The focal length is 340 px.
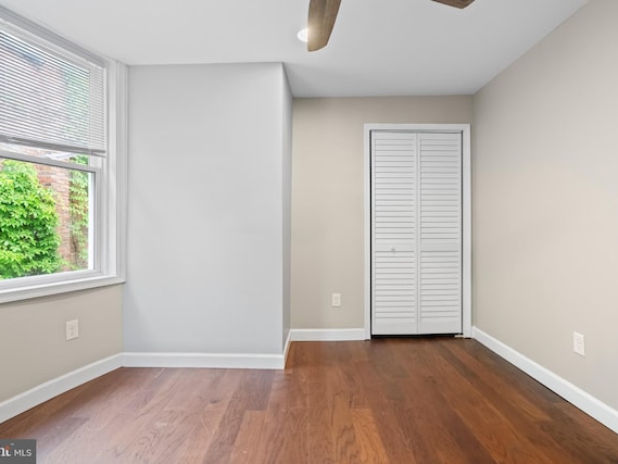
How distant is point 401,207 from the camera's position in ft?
10.9

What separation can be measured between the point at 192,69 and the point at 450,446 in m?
2.98

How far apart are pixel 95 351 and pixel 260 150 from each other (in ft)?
6.24

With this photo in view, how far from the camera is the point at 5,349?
194cm

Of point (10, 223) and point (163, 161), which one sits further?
point (163, 161)

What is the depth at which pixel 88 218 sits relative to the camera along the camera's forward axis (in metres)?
2.56

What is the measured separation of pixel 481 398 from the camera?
7.06 feet

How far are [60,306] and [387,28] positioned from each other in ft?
9.13

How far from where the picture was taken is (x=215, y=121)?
2647 millimetres

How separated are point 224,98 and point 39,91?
3.84 ft

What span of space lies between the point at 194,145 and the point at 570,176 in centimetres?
259

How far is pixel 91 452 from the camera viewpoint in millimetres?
1641

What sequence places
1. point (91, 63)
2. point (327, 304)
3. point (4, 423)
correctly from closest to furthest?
1. point (4, 423)
2. point (91, 63)
3. point (327, 304)

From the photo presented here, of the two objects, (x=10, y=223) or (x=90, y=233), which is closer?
(x=10, y=223)

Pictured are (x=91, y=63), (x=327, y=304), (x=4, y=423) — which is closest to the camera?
(x=4, y=423)

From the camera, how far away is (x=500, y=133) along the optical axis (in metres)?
2.88

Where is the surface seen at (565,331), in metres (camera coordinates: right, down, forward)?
(1.62, 0.63, 2.16)

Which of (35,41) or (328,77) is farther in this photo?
(328,77)

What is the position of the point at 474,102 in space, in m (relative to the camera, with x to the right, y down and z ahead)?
(1.61, -1.26, 3.32)

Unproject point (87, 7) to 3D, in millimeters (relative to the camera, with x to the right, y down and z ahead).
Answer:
(-1288, -1307, 1983)

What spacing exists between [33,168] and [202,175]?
1.04m

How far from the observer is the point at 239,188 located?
264 centimetres

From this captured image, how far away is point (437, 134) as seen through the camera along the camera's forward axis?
335 centimetres
